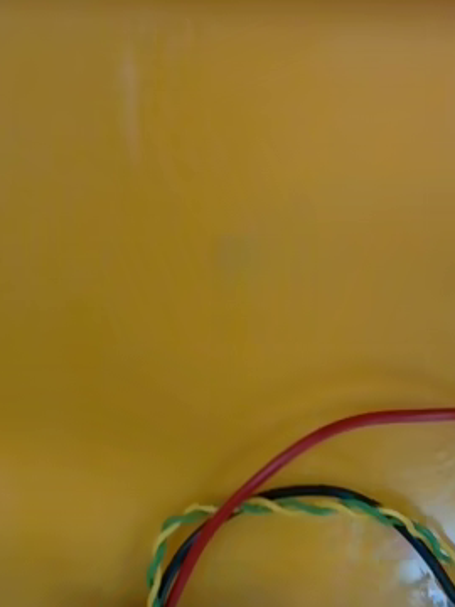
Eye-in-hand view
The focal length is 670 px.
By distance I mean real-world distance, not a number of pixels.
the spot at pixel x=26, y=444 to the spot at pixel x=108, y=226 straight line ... 3.8 cm.
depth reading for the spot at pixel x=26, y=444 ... 10.4 cm.
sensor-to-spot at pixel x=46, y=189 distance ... 9.3 cm.
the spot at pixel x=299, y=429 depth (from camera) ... 10.6 cm.
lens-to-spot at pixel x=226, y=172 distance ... 9.4 cm.
